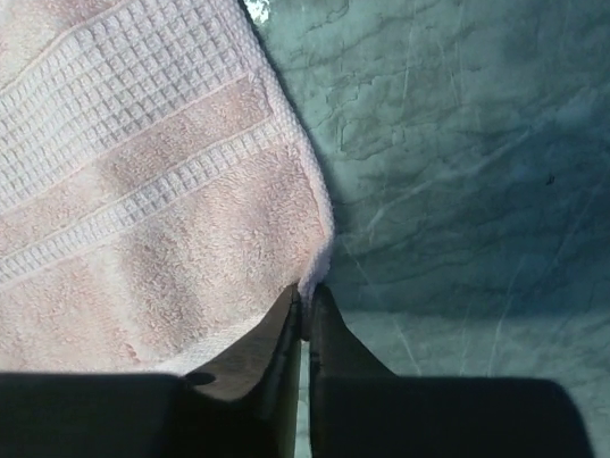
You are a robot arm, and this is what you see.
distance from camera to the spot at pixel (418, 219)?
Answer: 13.5 centimetres
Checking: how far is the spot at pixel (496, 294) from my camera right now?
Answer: 14.1 centimetres
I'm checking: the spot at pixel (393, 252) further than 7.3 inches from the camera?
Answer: No
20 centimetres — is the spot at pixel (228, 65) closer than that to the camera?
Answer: Yes
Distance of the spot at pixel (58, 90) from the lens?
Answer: 13.4 centimetres
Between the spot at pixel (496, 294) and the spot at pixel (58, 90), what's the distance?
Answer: 14.8 centimetres
